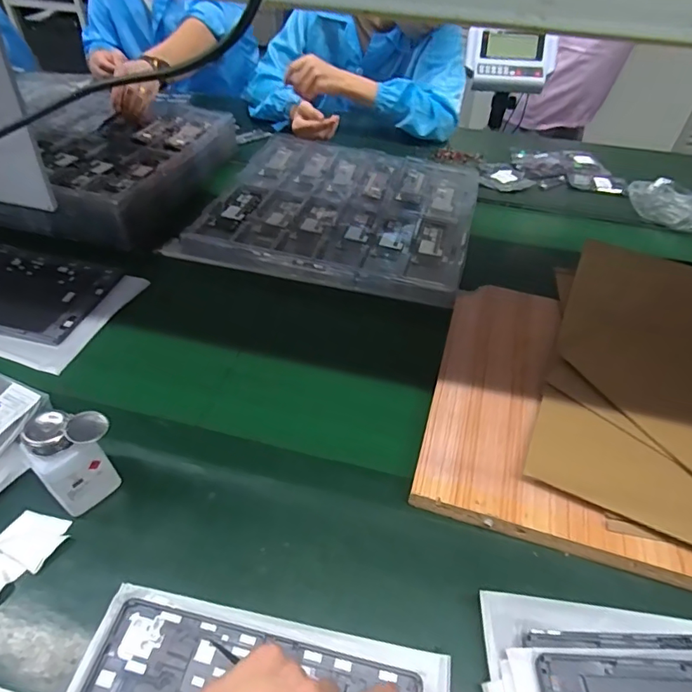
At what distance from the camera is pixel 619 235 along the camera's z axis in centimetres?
92.8

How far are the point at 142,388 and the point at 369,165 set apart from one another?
63.4cm

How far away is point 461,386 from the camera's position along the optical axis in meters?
0.569

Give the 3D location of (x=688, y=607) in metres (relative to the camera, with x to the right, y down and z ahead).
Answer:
(0.306, 0.233, 0.430)

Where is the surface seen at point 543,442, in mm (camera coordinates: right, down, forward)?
(210, 103, 513)

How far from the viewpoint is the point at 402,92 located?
1080 mm

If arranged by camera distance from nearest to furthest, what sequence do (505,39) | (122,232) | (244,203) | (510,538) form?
(510,538) → (122,232) → (244,203) → (505,39)

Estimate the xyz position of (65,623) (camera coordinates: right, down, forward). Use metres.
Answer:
(-0.238, 0.235, 0.408)

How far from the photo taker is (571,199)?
972 millimetres

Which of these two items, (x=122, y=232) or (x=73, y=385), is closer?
(x=73, y=385)

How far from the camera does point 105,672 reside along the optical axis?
1.250 feet

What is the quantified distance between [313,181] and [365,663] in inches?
30.92

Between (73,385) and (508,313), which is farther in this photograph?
(508,313)

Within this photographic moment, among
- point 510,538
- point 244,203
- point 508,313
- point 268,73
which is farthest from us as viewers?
point 268,73

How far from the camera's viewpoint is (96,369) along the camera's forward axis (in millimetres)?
612

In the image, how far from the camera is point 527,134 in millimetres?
1760

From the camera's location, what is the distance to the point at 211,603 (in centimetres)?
42.2

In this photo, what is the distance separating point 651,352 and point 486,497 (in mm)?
343

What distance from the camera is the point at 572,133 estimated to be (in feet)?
6.128

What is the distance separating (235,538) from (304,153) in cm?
80.1

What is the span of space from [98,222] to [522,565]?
727 mm

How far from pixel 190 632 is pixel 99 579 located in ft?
0.327

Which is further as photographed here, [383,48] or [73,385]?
[383,48]
